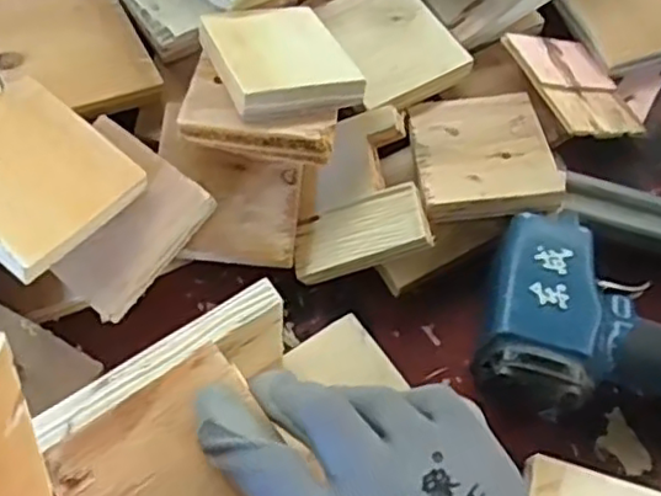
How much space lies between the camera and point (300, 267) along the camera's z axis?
0.445 m

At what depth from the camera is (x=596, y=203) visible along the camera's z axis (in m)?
0.463

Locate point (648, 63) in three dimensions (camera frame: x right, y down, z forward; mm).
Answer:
(238, -138, 551)

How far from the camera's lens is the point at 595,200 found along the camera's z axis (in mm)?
463

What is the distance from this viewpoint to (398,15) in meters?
0.501

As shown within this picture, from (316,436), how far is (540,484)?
16.5 centimetres

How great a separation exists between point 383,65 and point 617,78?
18.9 centimetres

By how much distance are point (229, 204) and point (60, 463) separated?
0.177 meters

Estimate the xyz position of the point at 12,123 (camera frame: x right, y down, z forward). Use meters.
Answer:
(-0.169, -0.066, 0.400)

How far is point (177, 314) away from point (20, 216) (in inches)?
4.33

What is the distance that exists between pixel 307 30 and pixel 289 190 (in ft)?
0.330

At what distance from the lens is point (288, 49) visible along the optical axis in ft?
1.422

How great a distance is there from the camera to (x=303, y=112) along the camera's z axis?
1.380ft

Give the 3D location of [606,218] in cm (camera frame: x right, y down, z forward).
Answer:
(17.3, -1.9, 46.4)

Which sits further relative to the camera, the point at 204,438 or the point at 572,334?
the point at 572,334

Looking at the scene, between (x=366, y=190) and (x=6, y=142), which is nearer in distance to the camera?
(x=6, y=142)

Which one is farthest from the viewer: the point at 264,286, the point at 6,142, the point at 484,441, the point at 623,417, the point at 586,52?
the point at 586,52

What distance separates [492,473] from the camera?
0.288 meters

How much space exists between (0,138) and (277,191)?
15.0 cm

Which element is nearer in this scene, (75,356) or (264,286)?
(264,286)

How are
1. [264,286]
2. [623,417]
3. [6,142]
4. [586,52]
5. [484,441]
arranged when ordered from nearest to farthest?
[484,441]
[264,286]
[6,142]
[623,417]
[586,52]

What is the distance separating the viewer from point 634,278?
469 mm

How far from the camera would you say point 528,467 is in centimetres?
40.3
